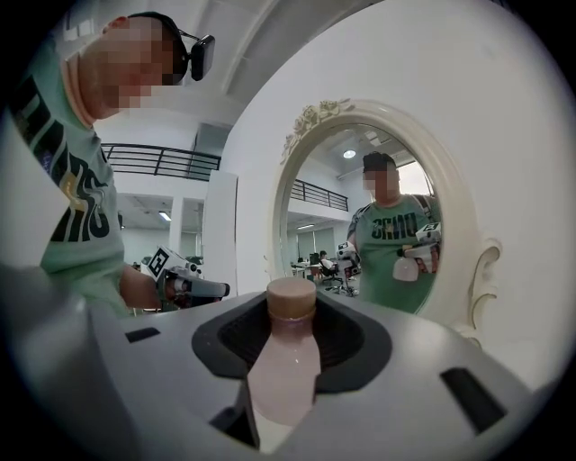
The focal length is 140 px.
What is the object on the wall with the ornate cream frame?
It is an oval mirror with a decorative carved frame.
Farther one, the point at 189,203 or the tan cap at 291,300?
point at 189,203
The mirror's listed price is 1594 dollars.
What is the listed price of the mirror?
The mirror's listed price is 1594 dollars.
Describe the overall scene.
A gripper holds a pale pink bottle in the foreground, seen through a wide-angle lens. A person in a green shirt wearing a head-mounted device stands on the left, and a reflection of someone in green appears in an ornate mirror. Behind them is a bright indoor space with white walls and an upper level with a black railing.
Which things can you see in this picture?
I can see a bottle in a gripper, a person in a green shirt, a framed mirror, white walls and a black railing.
